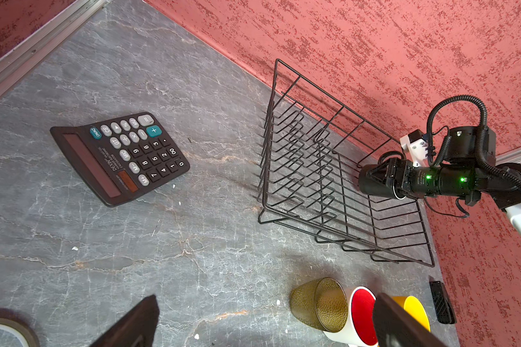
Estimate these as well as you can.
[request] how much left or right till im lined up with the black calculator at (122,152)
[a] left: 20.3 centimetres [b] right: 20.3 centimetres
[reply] a
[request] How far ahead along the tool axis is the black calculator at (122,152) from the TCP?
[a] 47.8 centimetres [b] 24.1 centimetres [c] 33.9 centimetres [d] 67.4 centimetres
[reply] b
